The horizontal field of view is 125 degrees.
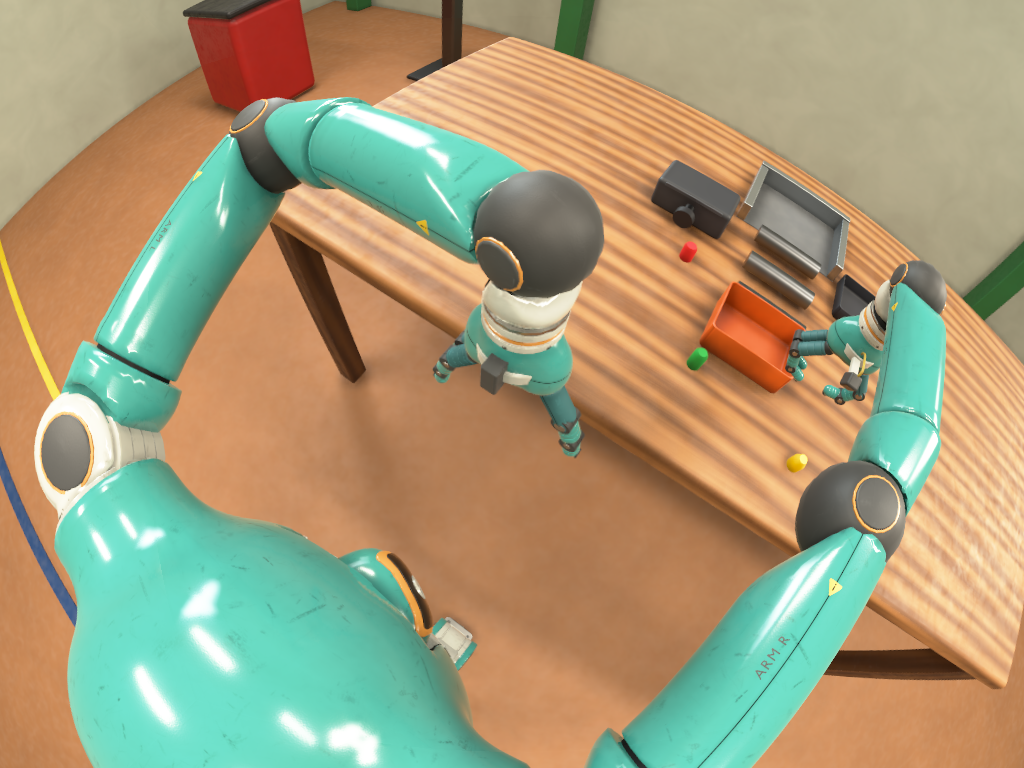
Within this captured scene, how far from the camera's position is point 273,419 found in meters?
1.48

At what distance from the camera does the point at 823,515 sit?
0.27 meters

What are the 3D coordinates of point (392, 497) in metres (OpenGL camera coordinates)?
(-0.375, -0.356, -1.407)

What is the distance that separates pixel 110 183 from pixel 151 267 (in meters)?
3.10

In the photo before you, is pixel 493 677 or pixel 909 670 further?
pixel 493 677

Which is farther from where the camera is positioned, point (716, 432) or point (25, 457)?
point (25, 457)

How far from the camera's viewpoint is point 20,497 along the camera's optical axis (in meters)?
1.18

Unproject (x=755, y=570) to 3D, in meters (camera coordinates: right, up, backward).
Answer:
(0.838, -0.642, -1.374)

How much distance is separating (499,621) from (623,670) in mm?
417

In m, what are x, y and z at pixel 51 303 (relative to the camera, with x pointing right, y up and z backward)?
(-2.458, 0.430, -1.608)

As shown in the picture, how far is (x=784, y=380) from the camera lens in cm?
65.1

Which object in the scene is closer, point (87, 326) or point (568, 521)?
point (568, 521)

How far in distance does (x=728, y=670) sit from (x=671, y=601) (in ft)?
4.15

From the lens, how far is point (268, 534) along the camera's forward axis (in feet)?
1.00

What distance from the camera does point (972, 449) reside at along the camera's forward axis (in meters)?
0.69

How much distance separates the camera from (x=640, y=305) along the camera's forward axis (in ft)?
2.45

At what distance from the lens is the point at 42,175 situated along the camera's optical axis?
1.99 meters

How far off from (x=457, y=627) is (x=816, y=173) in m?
3.25

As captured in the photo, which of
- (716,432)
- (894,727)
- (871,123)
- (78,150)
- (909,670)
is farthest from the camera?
(78,150)

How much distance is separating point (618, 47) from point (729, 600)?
3275 mm

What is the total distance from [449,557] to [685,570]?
0.76m

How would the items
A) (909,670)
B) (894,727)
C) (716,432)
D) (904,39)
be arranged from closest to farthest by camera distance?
1. (716,432)
2. (909,670)
3. (894,727)
4. (904,39)

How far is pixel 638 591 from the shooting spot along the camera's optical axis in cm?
133.1
